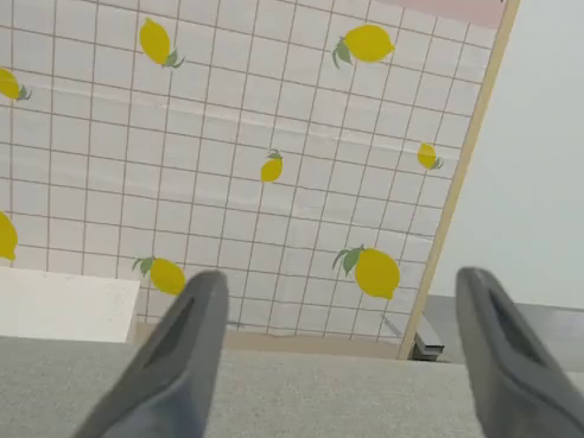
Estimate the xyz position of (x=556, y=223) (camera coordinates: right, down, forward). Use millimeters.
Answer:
(524, 7, 1122)

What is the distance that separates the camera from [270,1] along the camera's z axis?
0.772 m

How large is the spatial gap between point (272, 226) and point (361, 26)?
317 mm

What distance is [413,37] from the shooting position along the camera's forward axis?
0.814 meters

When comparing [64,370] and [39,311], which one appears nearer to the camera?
[64,370]

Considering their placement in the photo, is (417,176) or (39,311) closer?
(39,311)

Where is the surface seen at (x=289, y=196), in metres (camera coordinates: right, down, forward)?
(-0.005, -0.036, 0.879)

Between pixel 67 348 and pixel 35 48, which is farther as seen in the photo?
pixel 35 48

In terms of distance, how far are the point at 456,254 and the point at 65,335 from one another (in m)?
0.724

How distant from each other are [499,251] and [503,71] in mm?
352

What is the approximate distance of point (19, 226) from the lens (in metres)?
0.847

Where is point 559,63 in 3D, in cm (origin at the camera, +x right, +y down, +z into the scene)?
(46.4, -27.2, 99.0)

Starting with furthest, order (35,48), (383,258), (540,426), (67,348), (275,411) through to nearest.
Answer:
(383,258) → (35,48) → (67,348) → (275,411) → (540,426)

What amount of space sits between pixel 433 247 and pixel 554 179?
1.068 ft

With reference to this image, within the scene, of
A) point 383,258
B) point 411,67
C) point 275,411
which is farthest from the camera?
point 383,258

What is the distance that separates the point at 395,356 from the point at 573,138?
523 mm

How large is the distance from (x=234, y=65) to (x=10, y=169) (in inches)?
13.45

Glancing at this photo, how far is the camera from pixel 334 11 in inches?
31.01

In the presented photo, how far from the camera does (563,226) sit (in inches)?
44.35

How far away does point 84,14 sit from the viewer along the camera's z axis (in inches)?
29.45

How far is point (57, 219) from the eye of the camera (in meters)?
0.849

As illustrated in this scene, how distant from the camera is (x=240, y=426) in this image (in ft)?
1.113

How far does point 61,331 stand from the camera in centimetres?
75.5
